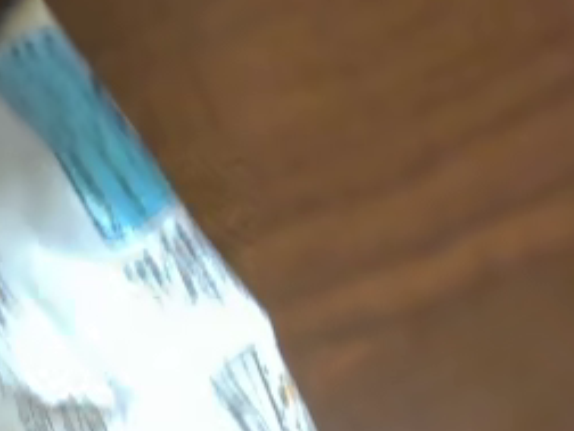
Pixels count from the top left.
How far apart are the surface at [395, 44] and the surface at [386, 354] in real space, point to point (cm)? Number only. 10.8
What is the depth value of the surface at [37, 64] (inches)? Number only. 7.5
